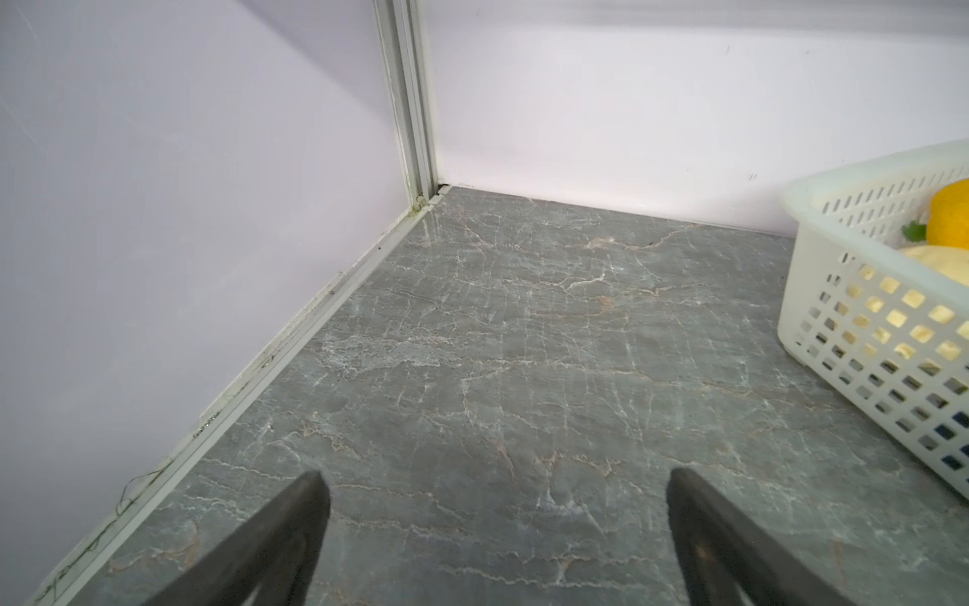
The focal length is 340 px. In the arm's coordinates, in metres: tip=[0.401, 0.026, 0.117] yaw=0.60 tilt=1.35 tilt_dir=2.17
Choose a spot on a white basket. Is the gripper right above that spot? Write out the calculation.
White basket: at (873, 324)
Where the gripper would land: (491, 597)
Offset right in the image ≈ 0.213 m
Offset up in the image ≈ 0.092 m
Image right, in the arm's axes = (cos(yaw), sin(yaw)) = (cos(0.60), sin(0.60)) = (0.825, 0.565)
Image up, in the arm's axes = (-sin(yaw), cos(yaw)) = (-0.565, 0.825)
Move = offset right × image right + offset up × image up = 0.213 × (0.825, 0.565) + 0.092 × (-0.565, 0.825) = (0.124, 0.196) m
Target = tip + move = (0.401, 0.026) + (0.124, 0.196) = (0.525, 0.222) m
Distance to move = √(0.124² + 0.196²) = 0.232 m
Lined up (within 0.02 m)? 0.232 ≥ 0.02, so no
